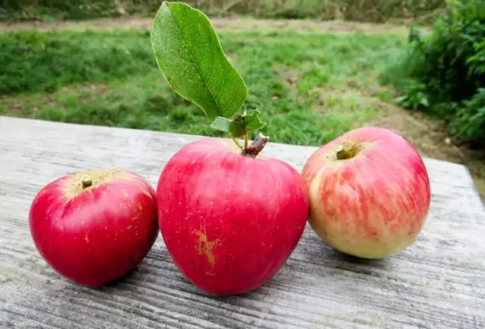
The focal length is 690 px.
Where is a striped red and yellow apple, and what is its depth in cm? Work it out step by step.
Pixel: (368, 193)
Opposite edges: (353, 130), (382, 256)
Span in the image = sqrt((382 - 353)^2 + (256 - 130)^2) = 129 px
Real span ≈ 6.9 cm
Distance = focal length * real span / span in the image = 690 * 6.9 / 129 = 36.9 cm
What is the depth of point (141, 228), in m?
0.360
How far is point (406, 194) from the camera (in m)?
0.367
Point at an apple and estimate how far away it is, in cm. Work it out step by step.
Pixel: (229, 214)
Opposite edges: (181, 149), (273, 274)
Span in the image = sqrt((273 - 181)^2 + (274 - 149)^2) = 155 px
Real span ≈ 7.6 cm
Distance = focal length * real span / span in the image = 690 * 7.6 / 155 = 33.8 cm
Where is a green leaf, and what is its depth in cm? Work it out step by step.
Pixel: (239, 124)
Opposite edges: (211, 127), (264, 122)
Span in the image = sqrt((264 - 211)^2 + (127 - 122)^2) = 53 px
Real span ≈ 2.6 cm
Distance = focal length * real span / span in the image = 690 * 2.6 / 53 = 33.8 cm
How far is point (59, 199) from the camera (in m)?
0.355
